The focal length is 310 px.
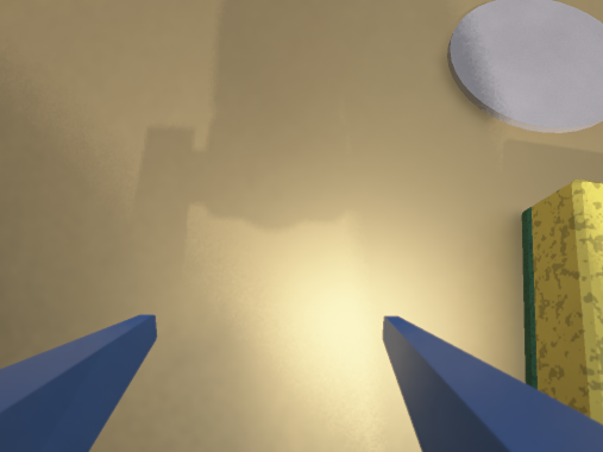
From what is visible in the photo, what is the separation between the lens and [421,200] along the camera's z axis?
0.150 metres

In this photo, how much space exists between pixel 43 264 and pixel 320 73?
0.174 metres

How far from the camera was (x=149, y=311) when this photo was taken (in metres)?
0.137

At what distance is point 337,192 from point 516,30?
0.148m

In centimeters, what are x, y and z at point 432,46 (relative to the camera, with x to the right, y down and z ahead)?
(7.8, -10.6, 18.4)

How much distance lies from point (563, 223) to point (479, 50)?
0.115m

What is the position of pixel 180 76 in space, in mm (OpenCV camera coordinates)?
(-72, -88, 183)

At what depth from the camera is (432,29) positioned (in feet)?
0.620

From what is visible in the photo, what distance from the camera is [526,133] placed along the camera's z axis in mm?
161

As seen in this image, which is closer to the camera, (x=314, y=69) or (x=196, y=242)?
(x=196, y=242)

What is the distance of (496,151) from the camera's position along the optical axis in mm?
158

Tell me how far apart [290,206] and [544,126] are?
0.135 meters

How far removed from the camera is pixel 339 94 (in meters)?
0.174

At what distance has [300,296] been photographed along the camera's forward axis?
137mm

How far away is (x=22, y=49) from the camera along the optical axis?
19.5cm

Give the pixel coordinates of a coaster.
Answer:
[532, 64]

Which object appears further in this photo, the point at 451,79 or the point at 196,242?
the point at 451,79

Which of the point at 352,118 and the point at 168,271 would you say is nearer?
the point at 168,271
